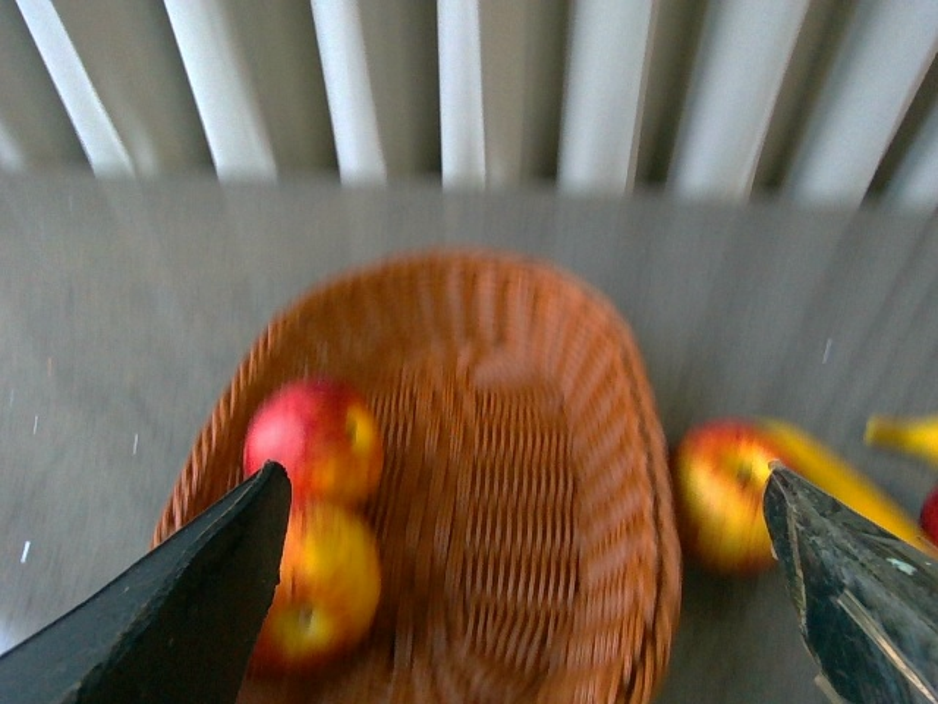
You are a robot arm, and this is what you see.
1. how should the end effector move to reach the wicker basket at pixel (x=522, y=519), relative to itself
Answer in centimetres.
right by 2.1 cm, down by 16.6 cm, forward by 15.6 cm
